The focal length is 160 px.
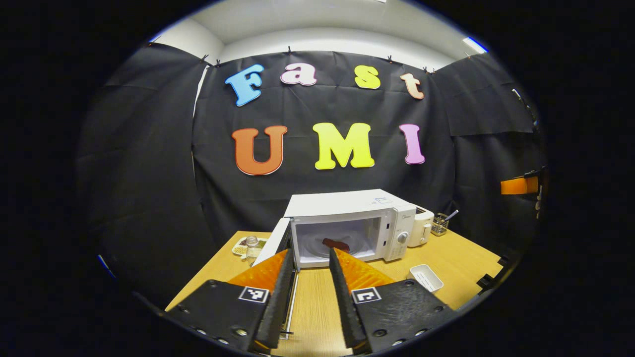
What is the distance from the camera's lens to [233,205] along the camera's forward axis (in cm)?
75.0

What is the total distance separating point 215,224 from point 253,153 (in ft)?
1.665

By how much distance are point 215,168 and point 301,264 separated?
66.5cm

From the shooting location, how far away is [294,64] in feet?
2.432

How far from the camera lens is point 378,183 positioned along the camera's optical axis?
852 mm

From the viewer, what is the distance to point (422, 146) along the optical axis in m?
0.834

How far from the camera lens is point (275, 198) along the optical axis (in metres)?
0.797

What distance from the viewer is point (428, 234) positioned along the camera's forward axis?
1.553ft

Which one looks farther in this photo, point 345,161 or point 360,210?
point 345,161

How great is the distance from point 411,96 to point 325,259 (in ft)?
3.933

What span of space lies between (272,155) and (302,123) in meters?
0.256

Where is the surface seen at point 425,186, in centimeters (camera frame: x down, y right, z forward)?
(3.8, 70.3, 84.5)

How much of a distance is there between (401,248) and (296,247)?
1.089 feet

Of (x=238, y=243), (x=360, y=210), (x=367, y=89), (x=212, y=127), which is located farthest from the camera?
(x=367, y=89)

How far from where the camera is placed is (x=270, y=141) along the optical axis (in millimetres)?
776

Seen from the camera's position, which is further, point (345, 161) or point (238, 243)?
point (345, 161)

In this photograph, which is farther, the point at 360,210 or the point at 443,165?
the point at 443,165

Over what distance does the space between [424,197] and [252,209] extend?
1039 millimetres

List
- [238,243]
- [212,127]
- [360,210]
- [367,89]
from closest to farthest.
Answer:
1. [360,210]
2. [238,243]
3. [212,127]
4. [367,89]

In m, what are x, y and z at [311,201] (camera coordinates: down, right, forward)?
(0.075, -0.014, 0.520)

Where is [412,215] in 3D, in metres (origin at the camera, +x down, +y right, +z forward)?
(0.113, 0.280, 0.389)

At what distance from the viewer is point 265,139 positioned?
77.2 centimetres

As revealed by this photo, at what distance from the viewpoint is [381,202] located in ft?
1.505
